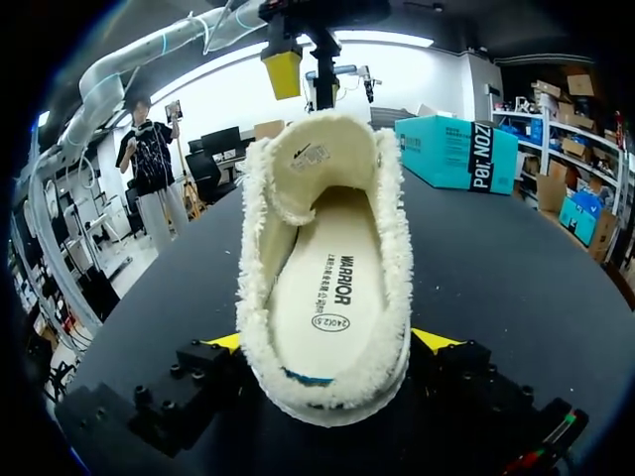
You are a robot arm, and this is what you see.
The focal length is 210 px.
Work out how far the insole at (333,297) is from the camera's viewpoint. Use millimetres.
Around 94 mm.
Need depth of the tongue at (305,161) from the camera. Use millimetres.
Around 113 mm.
Depth to the surface at (199,233), please. Use millimetres.
Around 268 mm.
How far apart are the surface at (197,176) and the surface at (199,233) in real space, point to point? Use millimetres.
Around 2373 mm.
the surface at (295,163) vs the surface at (457,102), which is further away
The surface at (457,102).
What's the range from the camera to the surface at (225,173)? Use millimetres.
Around 2267 mm.
